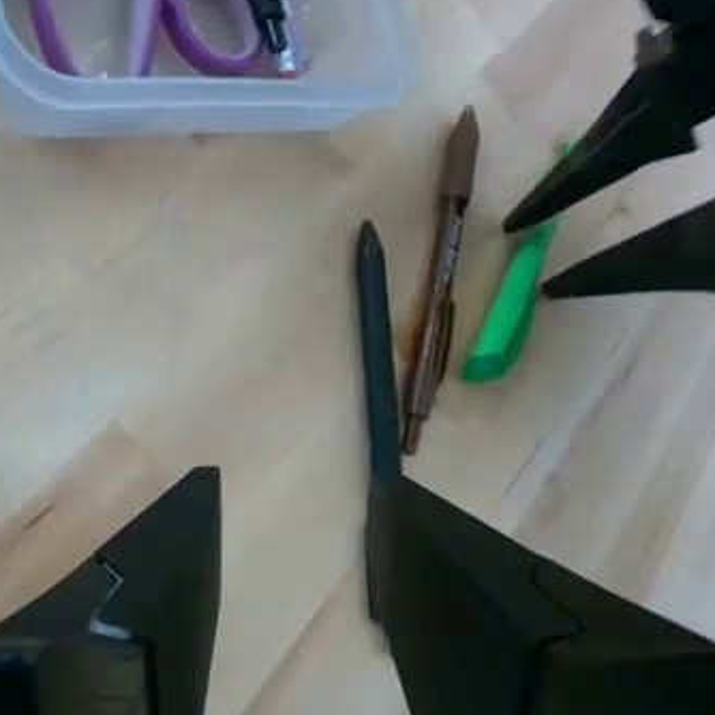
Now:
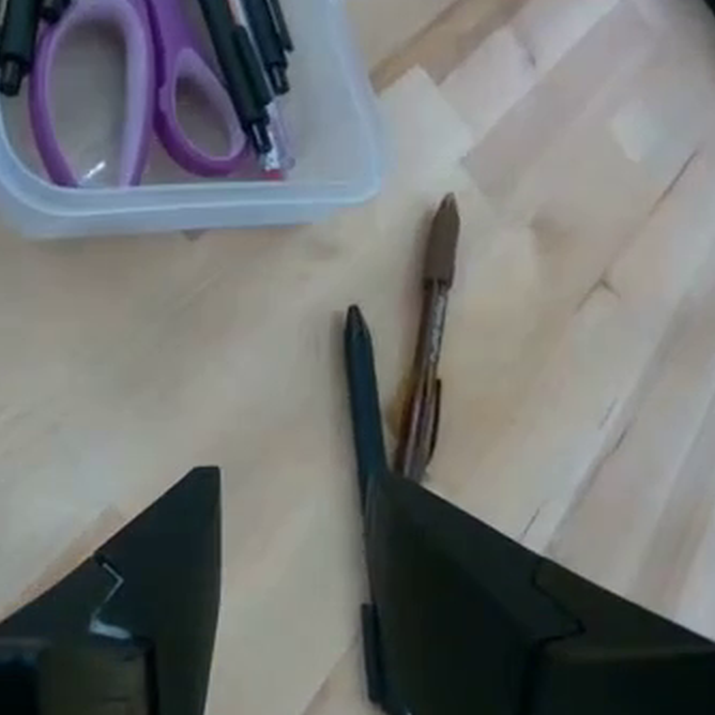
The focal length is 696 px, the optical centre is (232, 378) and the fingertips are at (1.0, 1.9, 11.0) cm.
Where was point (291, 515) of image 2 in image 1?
[298, 440]
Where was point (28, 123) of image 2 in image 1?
[27, 5]
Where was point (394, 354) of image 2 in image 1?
[408, 273]
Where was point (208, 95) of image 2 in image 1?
out of view
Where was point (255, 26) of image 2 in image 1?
out of view
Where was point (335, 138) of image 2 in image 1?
[354, 39]
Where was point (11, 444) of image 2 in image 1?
[9, 354]
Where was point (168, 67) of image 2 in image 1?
out of view
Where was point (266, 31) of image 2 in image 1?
out of view
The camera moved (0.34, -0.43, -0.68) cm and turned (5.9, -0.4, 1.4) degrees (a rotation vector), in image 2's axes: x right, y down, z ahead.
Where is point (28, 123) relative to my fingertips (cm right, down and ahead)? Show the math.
Match in image 1: (27, 5)
Lens distortion: small, but the parallax is too slight for a reliable depth
Depth ~ 20.4 cm
Right of the camera = (x - centre x) * depth / focal length = (28 - 232) * 20.4 / 696 = -6.0 cm
Down from the camera = (y - centre y) * depth / focal length = (123 - 378) * 20.4 / 696 = -7.5 cm
From the fingertips = (right, down, depth) - fingertips = (-6.0, -7.5, 20.4) - (1.0, 1.9, 11.0) = (-7.0, -9.4, 9.4) cm
If I closed now, would that point be between the fingertips? no
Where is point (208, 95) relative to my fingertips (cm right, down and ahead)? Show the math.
Match in image 1: out of view, so can't triangulate
Depth ~ 23.6 cm
Right of the camera = (x - centre x) * depth / focal length = (208 - 232) * 23.6 / 696 = -0.8 cm
Down from the camera = (y - centre y) * depth / focal length = (95 - 378) * 23.6 / 696 = -9.6 cm
From the fingertips = (right, down, depth) - fingertips = (-0.8, -9.6, 23.6) - (1.0, 1.9, 11.0) = (-1.8, -11.5, 12.6) cm
If I closed now, would that point be between the fingertips? no
